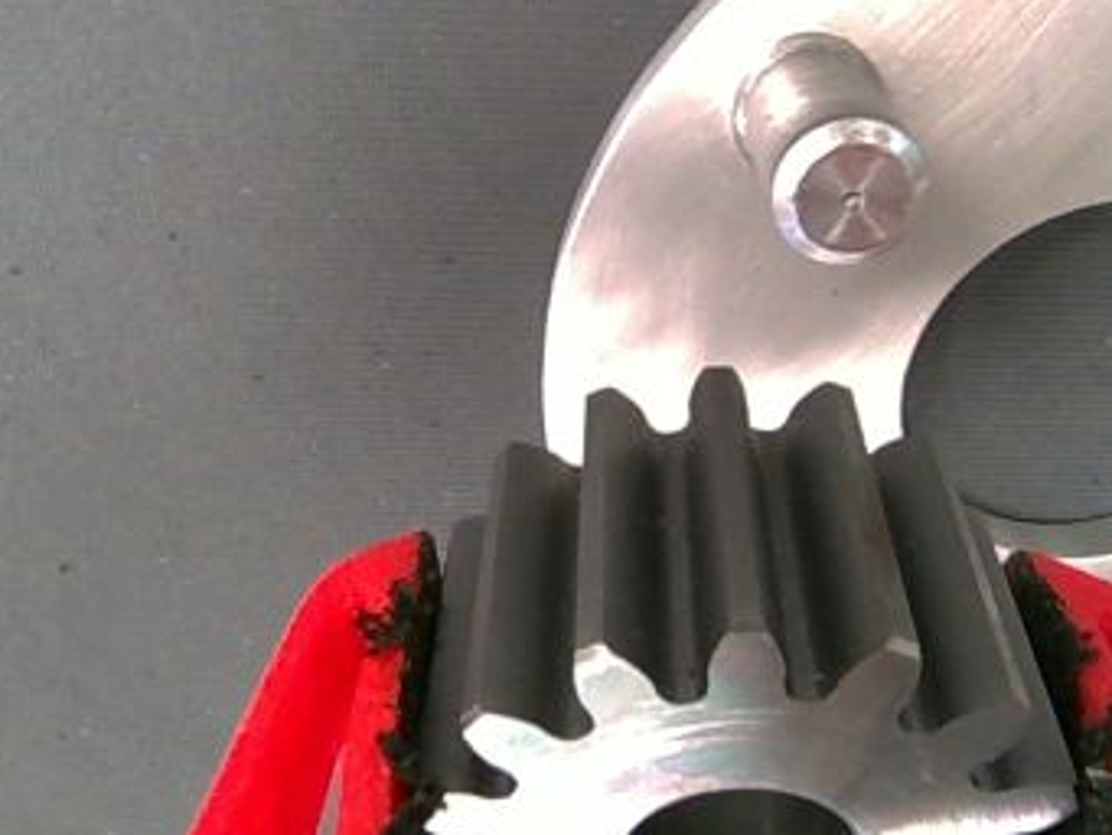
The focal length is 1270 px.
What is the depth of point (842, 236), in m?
0.117
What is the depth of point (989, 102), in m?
0.138
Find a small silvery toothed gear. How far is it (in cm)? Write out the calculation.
Pixel: (748, 761)
Edges: (429, 697), (1055, 721)
Span in the image = sqrt((1055 - 429)**2 + (721 - 697)**2) = 626 px
True span ~ 3.9 cm
Distance = focal length * true span / span in the image = 1270 * 3.9 / 626 = 7.9 cm
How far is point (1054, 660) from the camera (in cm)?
8.0
